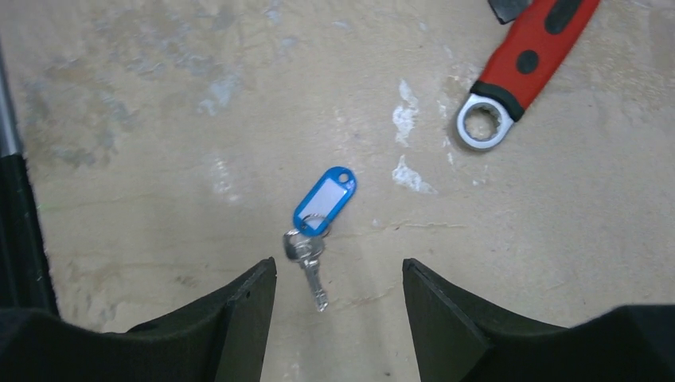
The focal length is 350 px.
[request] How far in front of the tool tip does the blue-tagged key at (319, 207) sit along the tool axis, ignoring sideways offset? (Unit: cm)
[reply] 5.7
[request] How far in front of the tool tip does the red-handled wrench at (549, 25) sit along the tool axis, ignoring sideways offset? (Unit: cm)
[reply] 12.0
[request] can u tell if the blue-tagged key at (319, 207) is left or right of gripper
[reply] left
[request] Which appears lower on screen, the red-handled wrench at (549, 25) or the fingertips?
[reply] the fingertips
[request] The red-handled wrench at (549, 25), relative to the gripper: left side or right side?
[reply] right
